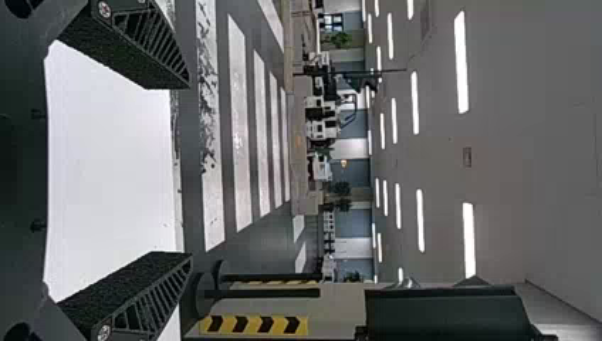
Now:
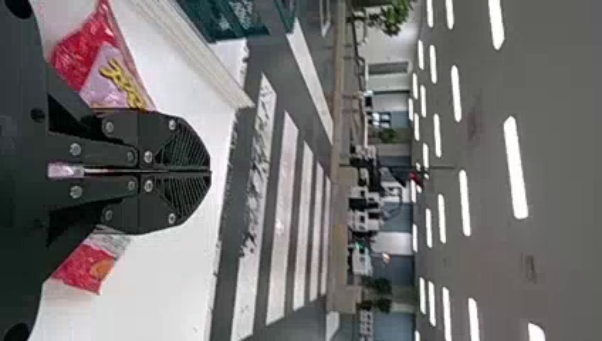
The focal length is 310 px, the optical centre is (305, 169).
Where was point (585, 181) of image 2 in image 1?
[520, 72]
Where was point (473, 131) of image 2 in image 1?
[426, 29]
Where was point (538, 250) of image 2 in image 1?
[476, 140]
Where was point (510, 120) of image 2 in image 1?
[460, 15]
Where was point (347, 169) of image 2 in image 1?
[301, 79]
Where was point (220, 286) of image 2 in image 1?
[186, 201]
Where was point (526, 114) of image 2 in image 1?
[475, 9]
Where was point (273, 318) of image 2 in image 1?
[242, 226]
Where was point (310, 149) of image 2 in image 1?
[260, 59]
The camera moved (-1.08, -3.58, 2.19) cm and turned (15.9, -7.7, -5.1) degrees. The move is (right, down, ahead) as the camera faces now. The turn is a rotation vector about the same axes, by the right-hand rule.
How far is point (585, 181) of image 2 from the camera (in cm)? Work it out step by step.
Match in image 1: (520, 72)
Lens distortion: small
Corrected for the turn = (520, 72) rotated by (-15.9, 7.7, 5.1) degrees = (582, 178)
Parallax in x = 582 - 585 = -3 px, too small to triangulate
Depth ≈ 253.5 cm
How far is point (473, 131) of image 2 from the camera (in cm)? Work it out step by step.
Match in image 1: (426, 29)
Lens distortion: small
Corrected for the turn = (426, 29) rotated by (-15.9, 7.7, 5.1) degrees = (474, 130)
Parallax in x = 474 - 473 = 1 px, too small to triangulate
Depth ≈ 552.7 cm
